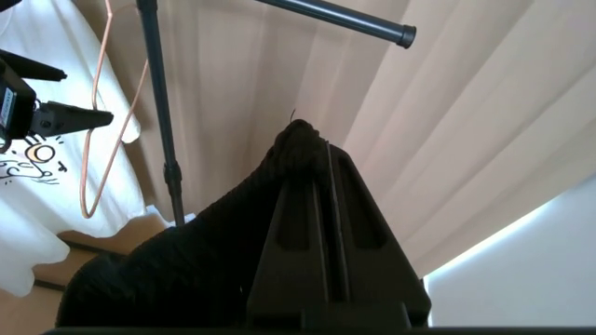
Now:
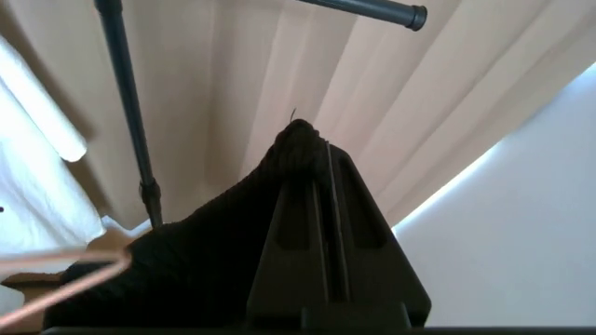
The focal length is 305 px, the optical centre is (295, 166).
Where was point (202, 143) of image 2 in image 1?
[241, 150]
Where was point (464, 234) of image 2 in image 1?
[501, 297]
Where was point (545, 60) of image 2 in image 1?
out of view
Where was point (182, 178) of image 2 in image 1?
[221, 180]
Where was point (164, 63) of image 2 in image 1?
[214, 71]
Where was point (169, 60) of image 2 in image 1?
[219, 69]
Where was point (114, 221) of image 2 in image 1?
[157, 211]
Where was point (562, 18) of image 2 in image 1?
out of view
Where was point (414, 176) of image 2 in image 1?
[452, 222]
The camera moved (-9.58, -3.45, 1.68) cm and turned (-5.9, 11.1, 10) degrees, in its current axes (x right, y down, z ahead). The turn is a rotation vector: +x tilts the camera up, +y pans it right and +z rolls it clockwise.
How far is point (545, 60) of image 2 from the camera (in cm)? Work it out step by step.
Same point in image 1: out of view, so can't triangulate
Estimated depth ≈ 70.6 cm
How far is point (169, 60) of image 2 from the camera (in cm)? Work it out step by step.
Same point in image 1: (219, 69)
Lens distortion: small
Without the rotation = (219, 69) rotated by (5.9, -11.1, -10) degrees = (127, 46)
Parallax in x = 127 - 169 = -42 px
Pixels from centre = 127 - 295 = -168 px
Depth = (focal length * move right - pixels from centre * move ahead) / parallax = (305 * (-9.58) - (-168) * 1.68) / (-42) = (-2921.9 - (-282.24)) / (-42) = -2639.66 / (-42) = 62.8 cm
